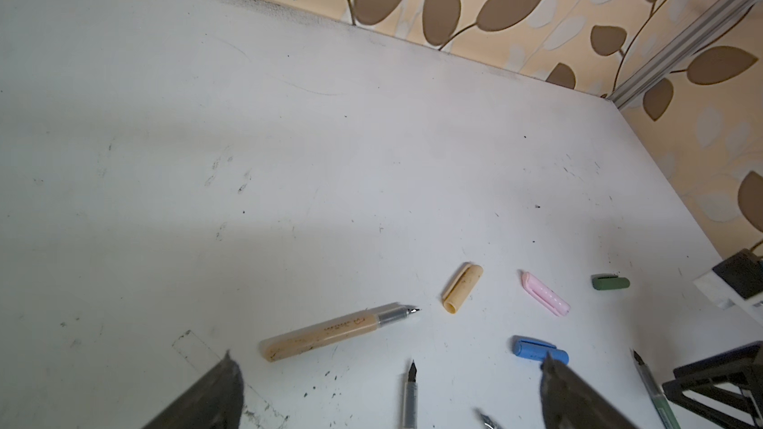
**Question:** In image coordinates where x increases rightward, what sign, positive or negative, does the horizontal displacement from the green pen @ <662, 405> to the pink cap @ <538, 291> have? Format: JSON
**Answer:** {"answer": "negative"}

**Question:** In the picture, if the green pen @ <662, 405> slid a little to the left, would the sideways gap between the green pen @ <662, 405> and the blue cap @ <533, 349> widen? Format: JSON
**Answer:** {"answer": "no"}

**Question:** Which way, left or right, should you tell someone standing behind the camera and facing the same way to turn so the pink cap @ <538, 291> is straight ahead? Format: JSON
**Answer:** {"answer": "right"}

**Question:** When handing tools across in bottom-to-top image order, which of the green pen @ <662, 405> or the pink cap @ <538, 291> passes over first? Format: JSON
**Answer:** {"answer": "the green pen"}

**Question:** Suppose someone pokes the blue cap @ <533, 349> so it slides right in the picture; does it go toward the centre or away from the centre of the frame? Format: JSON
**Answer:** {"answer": "away from the centre"}

